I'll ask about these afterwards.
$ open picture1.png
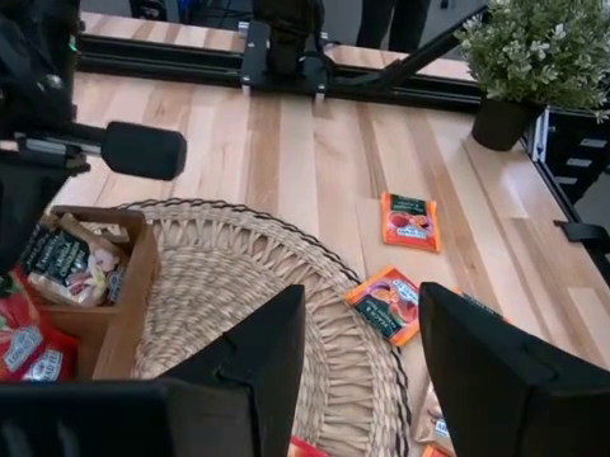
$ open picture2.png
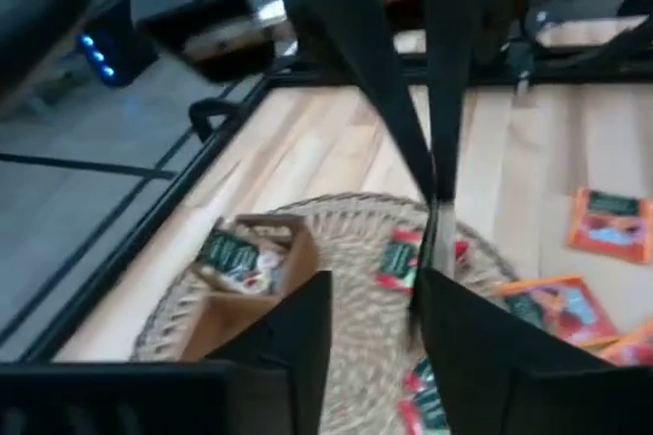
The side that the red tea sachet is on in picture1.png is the right.
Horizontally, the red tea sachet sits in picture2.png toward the right.
